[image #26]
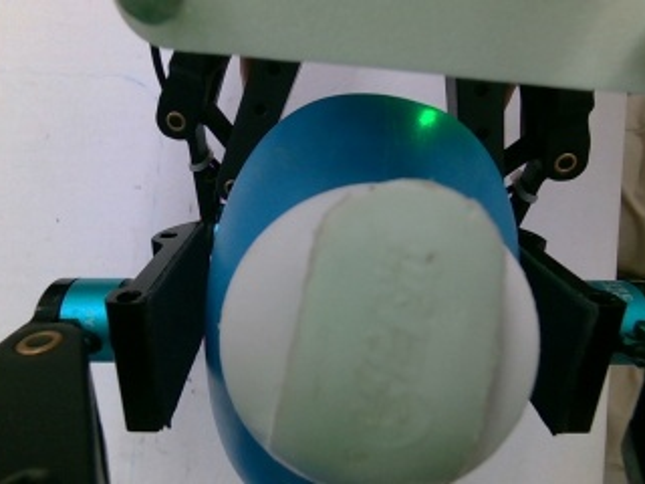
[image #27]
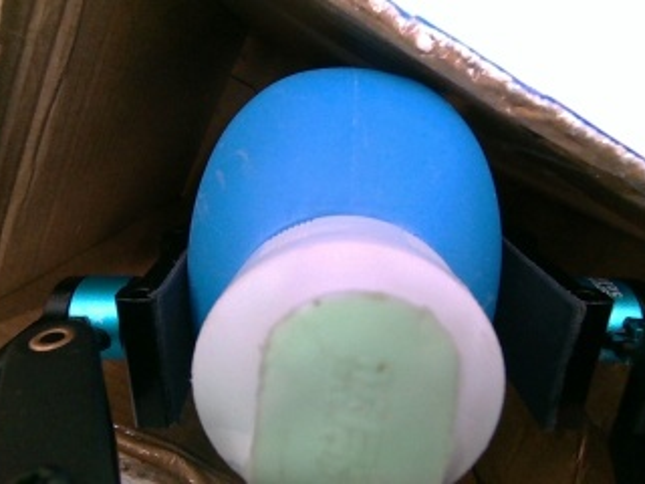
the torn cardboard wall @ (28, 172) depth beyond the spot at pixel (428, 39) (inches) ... 1.3
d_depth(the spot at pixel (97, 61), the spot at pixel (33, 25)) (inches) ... 1.1
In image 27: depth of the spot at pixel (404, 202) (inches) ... 2.8
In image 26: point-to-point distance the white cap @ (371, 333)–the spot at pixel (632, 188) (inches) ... 17.0
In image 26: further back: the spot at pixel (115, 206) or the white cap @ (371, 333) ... spot at pixel (115, 206)
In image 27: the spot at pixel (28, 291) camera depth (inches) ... 4.7
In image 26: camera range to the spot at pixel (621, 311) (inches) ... 2.9
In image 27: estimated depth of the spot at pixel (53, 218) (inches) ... 4.6
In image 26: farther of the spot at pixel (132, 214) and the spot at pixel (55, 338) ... spot at pixel (132, 214)
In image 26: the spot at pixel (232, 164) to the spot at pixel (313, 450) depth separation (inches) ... 2.3
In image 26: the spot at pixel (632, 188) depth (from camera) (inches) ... 15.3
